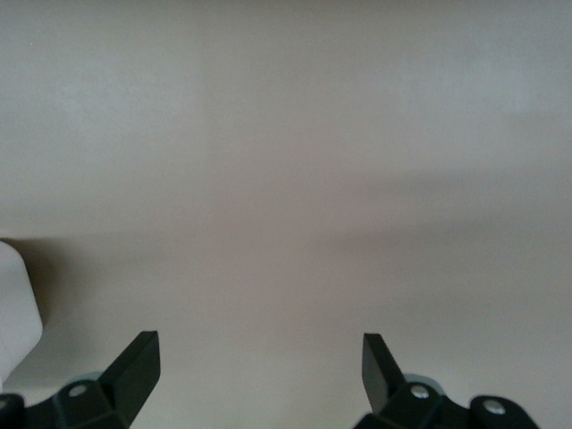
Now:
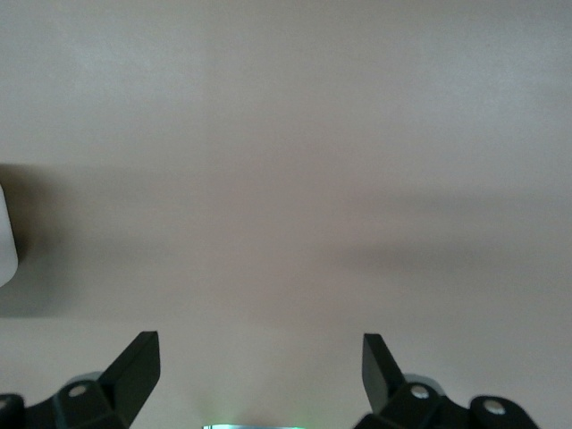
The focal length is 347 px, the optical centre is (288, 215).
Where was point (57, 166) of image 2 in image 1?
[73, 234]
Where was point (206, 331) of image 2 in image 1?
[228, 371]
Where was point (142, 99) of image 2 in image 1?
[149, 164]
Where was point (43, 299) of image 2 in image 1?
[69, 360]
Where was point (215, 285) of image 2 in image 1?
[233, 327]
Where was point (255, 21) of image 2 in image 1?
[247, 83]
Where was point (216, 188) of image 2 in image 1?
[226, 237]
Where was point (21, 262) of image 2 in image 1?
[45, 327]
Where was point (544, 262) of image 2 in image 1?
[538, 270]
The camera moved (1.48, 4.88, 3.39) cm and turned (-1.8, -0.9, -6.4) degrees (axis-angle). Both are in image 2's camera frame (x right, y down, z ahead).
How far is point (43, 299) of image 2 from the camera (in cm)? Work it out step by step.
Same point in image 1: (69, 360)
Lens distortion: small
Corrected for the turn = (69, 360) rotated by (1.8, 0.9, 6.4) degrees = (65, 322)
Disparity in y = 322 - 299 = 23 px
Pixels from centre = 322 - 215 = 107 px
Depth = (focal length * move down - pixels from centre * move ahead) / disparity = (347 * 4.88 - 107 * 3.39) / 23 = (1693.36 - 362.73) / 23 = 1330.63 / 23 = 57.9 cm
